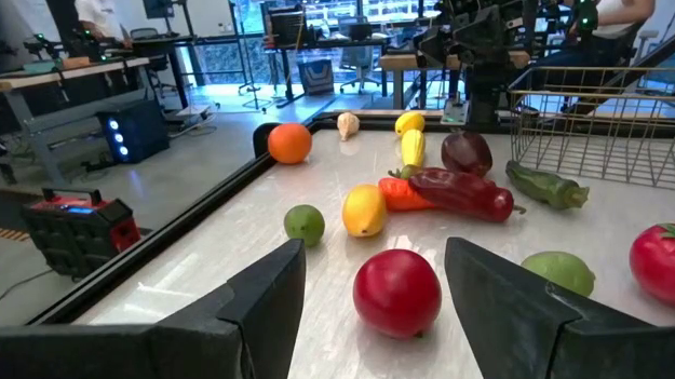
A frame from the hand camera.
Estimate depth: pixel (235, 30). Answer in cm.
Somewhere near 439.5 cm.

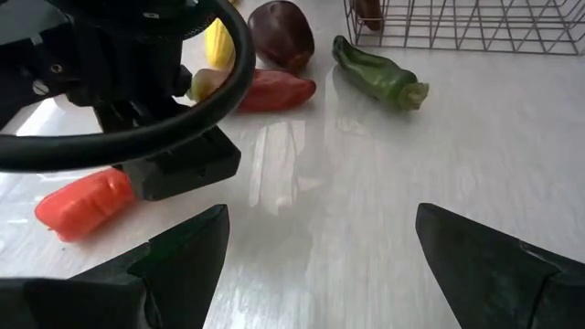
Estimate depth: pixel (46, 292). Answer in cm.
Somewhere near 3.9 cm.

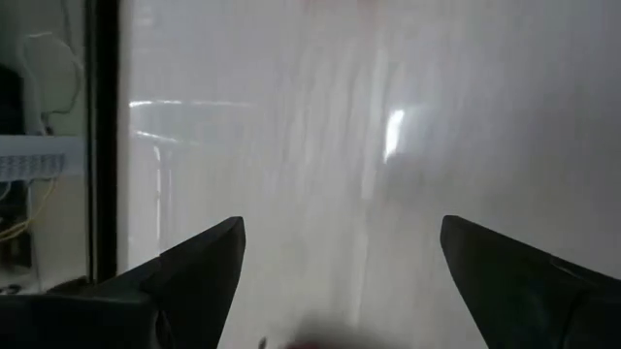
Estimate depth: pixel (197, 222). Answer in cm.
Somewhere near 27.2 cm.

